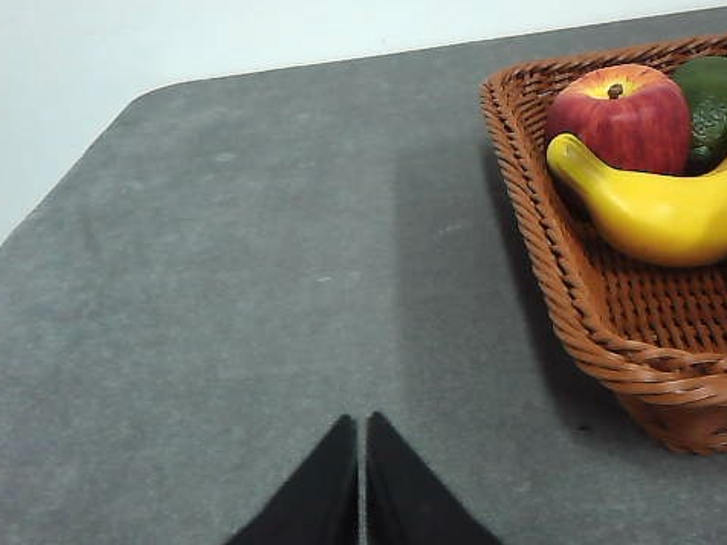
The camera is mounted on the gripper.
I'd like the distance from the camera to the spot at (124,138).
620 mm
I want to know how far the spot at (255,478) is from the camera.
268 mm
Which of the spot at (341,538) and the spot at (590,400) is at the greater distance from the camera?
the spot at (590,400)
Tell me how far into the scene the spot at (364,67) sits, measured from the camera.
682 mm
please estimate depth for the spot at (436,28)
682 mm
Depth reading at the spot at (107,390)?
324 mm
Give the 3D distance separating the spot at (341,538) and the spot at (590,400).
203 mm
